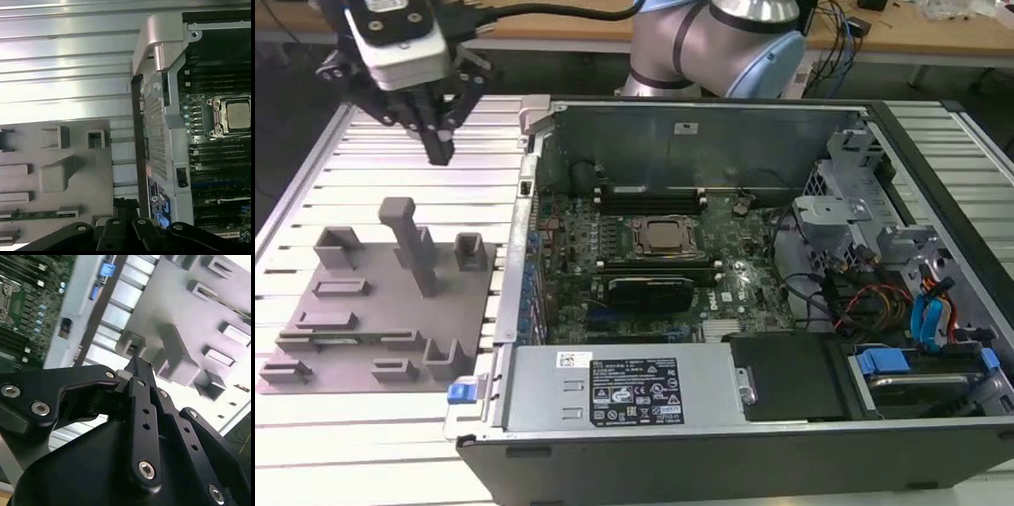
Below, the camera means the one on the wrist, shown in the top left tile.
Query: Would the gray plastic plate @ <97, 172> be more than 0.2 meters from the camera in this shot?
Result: Yes
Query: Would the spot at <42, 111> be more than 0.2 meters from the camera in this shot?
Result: Yes
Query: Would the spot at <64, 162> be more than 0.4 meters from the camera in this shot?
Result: No
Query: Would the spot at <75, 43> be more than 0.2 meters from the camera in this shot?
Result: Yes
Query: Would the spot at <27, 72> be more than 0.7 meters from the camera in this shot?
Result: No
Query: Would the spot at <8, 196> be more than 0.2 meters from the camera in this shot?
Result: Yes
